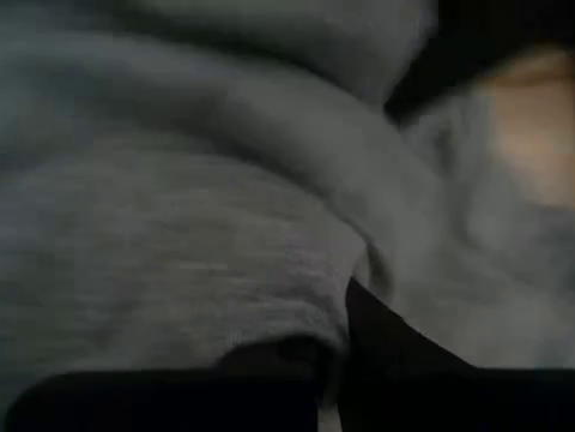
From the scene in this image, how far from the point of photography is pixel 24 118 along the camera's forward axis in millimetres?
98

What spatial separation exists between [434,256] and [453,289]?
0.075 feet

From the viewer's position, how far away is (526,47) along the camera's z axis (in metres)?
0.109

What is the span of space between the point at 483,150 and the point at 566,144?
0.498ft

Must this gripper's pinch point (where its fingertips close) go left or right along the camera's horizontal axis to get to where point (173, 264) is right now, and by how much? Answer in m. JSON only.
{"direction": "left", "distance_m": 0.039}

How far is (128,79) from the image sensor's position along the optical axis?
107 millimetres

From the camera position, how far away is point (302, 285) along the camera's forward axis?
8.9cm

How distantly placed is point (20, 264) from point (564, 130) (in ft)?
1.267

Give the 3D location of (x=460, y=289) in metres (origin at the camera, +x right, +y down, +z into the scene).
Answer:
(0.092, 0.039, 0.205)

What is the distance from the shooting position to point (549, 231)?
26.0cm

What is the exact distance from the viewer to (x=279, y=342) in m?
0.064

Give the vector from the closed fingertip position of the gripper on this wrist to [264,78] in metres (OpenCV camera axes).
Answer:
(-0.018, -0.064, 0.015)

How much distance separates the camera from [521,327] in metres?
0.233

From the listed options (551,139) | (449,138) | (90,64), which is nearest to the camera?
(90,64)

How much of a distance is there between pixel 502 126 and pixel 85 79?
24.9cm

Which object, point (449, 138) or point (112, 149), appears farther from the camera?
point (449, 138)

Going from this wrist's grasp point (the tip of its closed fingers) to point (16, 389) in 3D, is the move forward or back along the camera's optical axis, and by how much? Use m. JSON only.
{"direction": "back", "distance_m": 0.024}

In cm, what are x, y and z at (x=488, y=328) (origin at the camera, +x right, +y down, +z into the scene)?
(11.1, 6.2, 21.3)

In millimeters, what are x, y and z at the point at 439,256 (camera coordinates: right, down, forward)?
(78, 21, 199)

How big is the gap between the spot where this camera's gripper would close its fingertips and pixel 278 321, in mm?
38

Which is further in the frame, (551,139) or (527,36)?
(551,139)

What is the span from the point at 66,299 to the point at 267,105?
0.078m

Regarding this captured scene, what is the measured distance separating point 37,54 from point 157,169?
4.1 centimetres

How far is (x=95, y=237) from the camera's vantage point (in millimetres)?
98

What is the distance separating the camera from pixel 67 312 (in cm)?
9.2

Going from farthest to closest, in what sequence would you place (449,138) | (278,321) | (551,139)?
(551,139), (449,138), (278,321)
